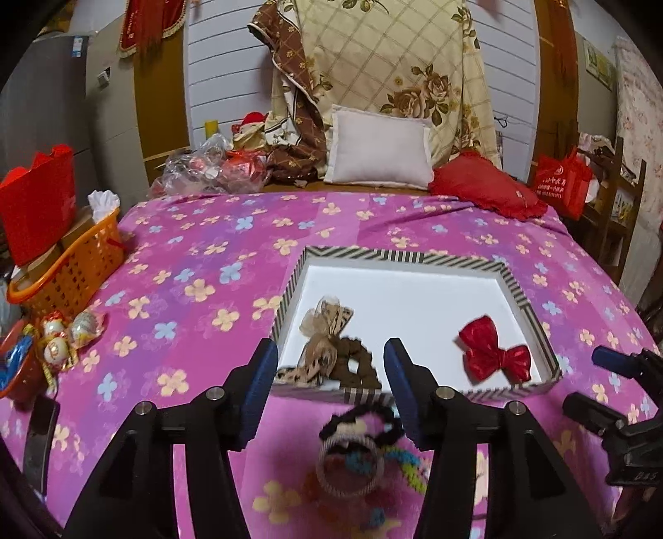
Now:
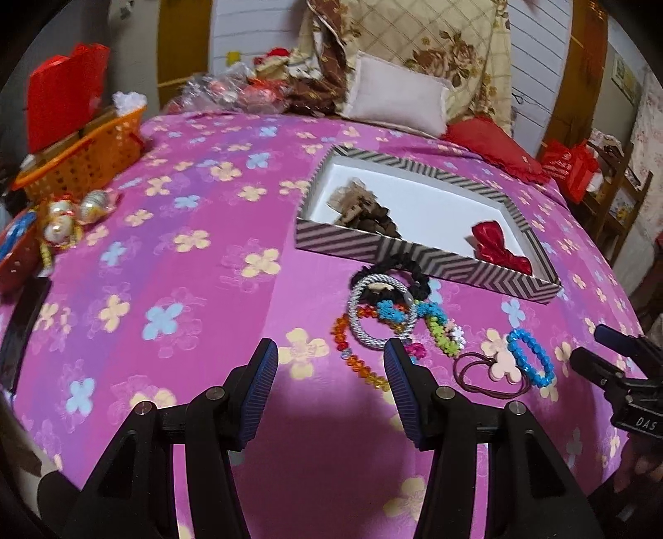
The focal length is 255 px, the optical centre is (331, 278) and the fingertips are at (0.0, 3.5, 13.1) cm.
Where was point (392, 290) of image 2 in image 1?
[359, 445]
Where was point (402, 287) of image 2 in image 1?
[368, 445]
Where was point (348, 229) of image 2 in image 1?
[315, 384]
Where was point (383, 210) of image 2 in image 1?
[356, 343]
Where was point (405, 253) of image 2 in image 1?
[374, 402]
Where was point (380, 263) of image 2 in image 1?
[350, 410]
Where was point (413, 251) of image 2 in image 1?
[383, 398]
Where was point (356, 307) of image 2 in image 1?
[324, 464]
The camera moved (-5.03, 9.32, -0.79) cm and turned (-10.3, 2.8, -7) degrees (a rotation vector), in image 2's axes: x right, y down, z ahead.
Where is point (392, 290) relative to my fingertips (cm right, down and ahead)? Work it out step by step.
In image 1: (359, 445)
Lens distortion: too large to triangulate
Estimated depth ≈ 21.2 cm
Right of the camera = (x - centre x) * depth / focal length = (392 - 331) * 21.2 / 255 = 5.1 cm
Down from the camera = (y - centre y) * depth / focal length = (290 - 278) * 21.2 / 255 = 1.0 cm
From the fingertips = (right, down, depth) - fingertips = (5.1, 1.0, 21.2) - (0.0, 3.5, 13.1) = (5.1, -2.5, 8.1) cm
Would closing now pinch that exact spot? no
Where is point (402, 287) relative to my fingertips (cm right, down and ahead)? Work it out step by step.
In image 1: (368, 445)
Lens distortion: too large to triangulate
Estimated depth ≈ 20.0 cm
Right of the camera = (x - centre x) * depth / focal length = (402 - 331) * 20.0 / 255 = 5.6 cm
Down from the camera = (y - centre y) * depth / focal length = (287 - 278) * 20.0 / 255 = 0.7 cm
From the fingertips = (right, down, depth) - fingertips = (5.6, 0.7, 20.0) - (0.0, 3.5, 13.1) = (5.6, -2.8, 6.9) cm
Would closing now pinch that exact spot? no
